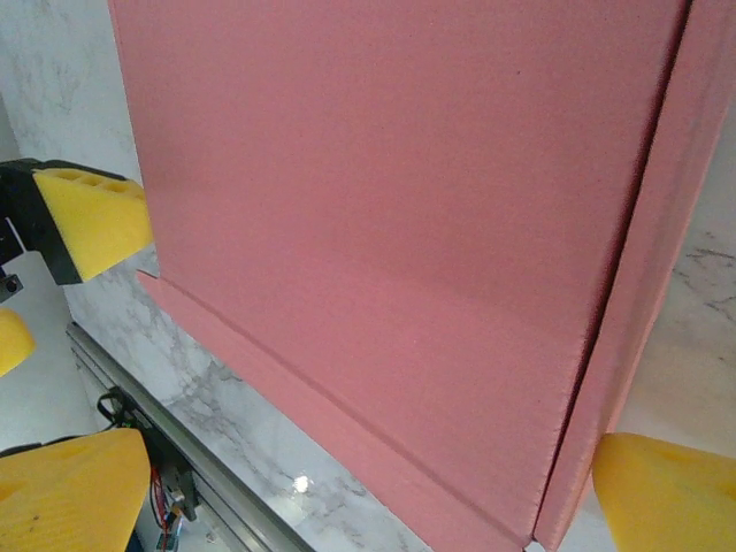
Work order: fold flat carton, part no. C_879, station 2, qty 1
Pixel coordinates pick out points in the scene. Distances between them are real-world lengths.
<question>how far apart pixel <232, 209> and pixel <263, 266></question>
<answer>Straight line: 2.2 cm.</answer>
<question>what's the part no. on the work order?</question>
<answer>C_879</answer>
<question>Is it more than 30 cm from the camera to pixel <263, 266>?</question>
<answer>no</answer>
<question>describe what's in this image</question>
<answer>A pink cardboard box or folded sheet lies on a marbled white surface, with yellow gripper fingers around it and a metal rail with wiring at the lower left.</answer>
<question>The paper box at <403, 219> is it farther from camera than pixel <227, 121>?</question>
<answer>no</answer>
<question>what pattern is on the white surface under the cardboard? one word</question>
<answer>marble</answer>
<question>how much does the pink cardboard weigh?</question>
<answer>can't tell from a photo</answer>
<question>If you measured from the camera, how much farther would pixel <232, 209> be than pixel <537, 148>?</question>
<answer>Just about 7.7 cm.</answer>
